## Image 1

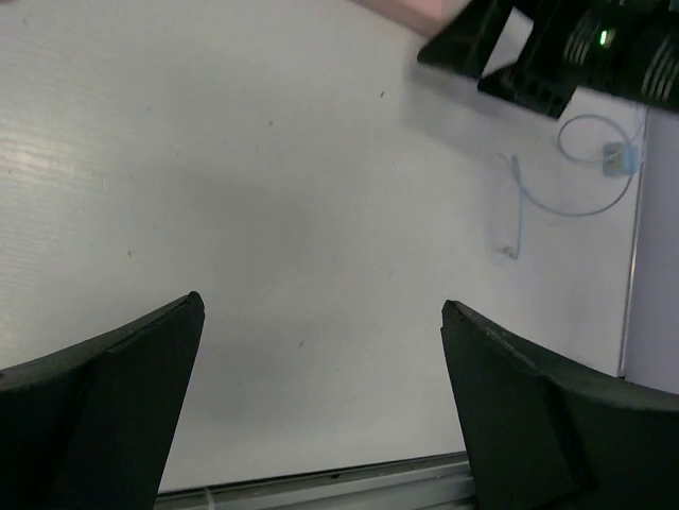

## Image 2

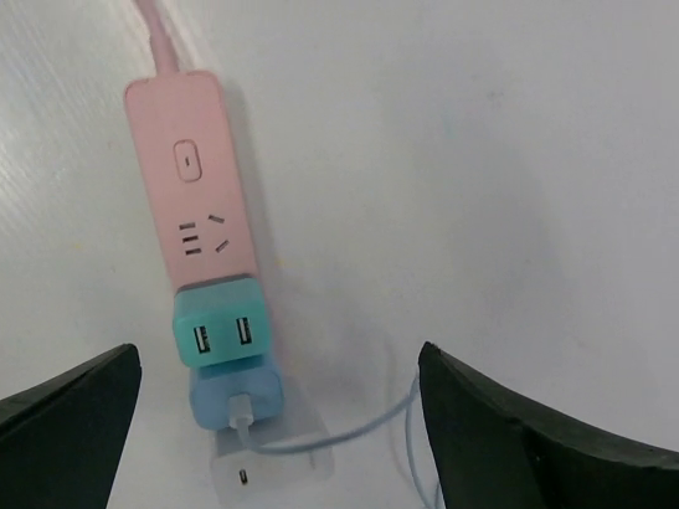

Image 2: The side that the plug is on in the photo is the left.
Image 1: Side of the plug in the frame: right.
